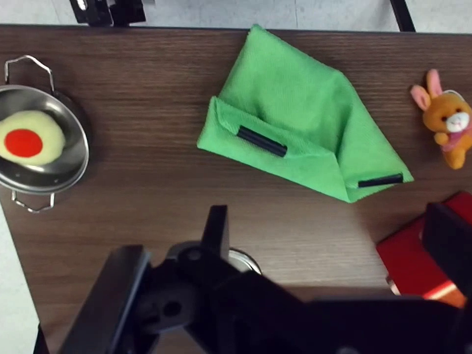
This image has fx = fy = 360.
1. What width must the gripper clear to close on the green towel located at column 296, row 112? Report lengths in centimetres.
10.5 cm
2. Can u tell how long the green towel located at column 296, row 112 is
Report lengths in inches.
7.4 in
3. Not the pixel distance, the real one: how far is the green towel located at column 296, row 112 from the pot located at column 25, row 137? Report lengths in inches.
9.6 in
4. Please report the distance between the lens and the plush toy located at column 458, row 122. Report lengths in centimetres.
30.1 cm
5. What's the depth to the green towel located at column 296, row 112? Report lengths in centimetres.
32.8 cm
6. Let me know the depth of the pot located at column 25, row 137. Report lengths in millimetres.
322 mm
